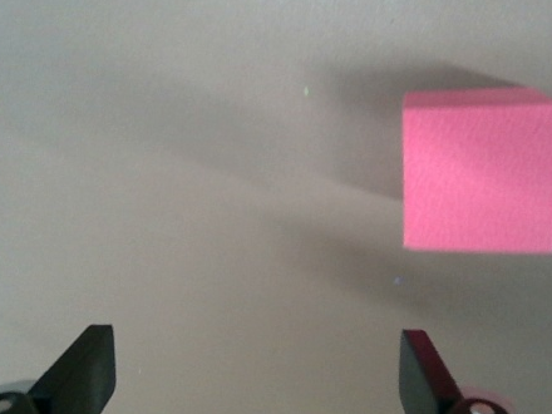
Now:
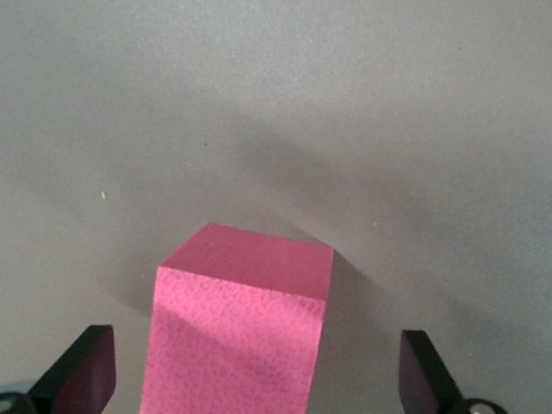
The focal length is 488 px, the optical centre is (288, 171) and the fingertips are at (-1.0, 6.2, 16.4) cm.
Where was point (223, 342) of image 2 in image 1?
[471, 164]
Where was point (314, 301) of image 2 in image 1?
out of view
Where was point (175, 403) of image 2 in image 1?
[434, 227]
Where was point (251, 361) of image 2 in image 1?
[499, 176]
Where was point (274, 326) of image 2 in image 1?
[518, 138]
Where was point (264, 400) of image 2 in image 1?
[516, 207]
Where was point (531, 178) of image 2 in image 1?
out of view
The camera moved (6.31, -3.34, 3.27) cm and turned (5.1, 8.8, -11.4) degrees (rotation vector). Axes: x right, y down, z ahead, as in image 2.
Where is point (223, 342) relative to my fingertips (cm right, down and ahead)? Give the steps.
In image 1: (471, 164)
Lens distortion: small
With the camera's turn undone = (471, 164) rotated by (-5.1, -8.8, 11.4) degrees = (384, 234)
Parallax in x = 384 − 223 = 161 px
Pixels from centre = 384 − 288 = 96 px
Depth = (focal length × move right − pixels from centre × move ahead) ÷ parallax = (488 × 6.31 − 96 × 3.27) ÷ 161 = (3079.28 − 313.92) ÷ 161 = 2765.36 ÷ 161 = 17.2 cm
Right of the camera = (x − centre x) × depth ÷ focal length = (223 − 288) × 17.2 ÷ 488 = -2.3 cm
Down from the camera = (y − centre y) × depth ÷ focal length = (342 − 171) × 17.2 ÷ 488 = 6.0 cm
From the fingertips = (right, down, depth) − fingertips = (-2.3, 6.0, 17.2) − (-1.0, 6.2, 16.4) = (-1.3, -0.2, 0.8) cm
Would closing now pinch that exact spot? maybe
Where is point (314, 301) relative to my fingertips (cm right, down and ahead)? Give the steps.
In image 1: out of view, so can't triangulate
Estimated depth ≈ 16.3 cm
Right of the camera = (x − centre x) × depth ÷ focal length = (314 − 288) × 16.3 ÷ 488 = 0.9 cm
Down from the camera = (y − centre y) × depth ÷ focal length = (301 − 171) × 16.3 ÷ 488 = 4.3 cm
From the fingertips = (right, down, depth) − fingertips = (0.9, 4.3, 16.3) − (-1.0, 6.2, 16.4) = (1.9, -1.9, -0.1) cm
Would closing now pinch that exact spot? no
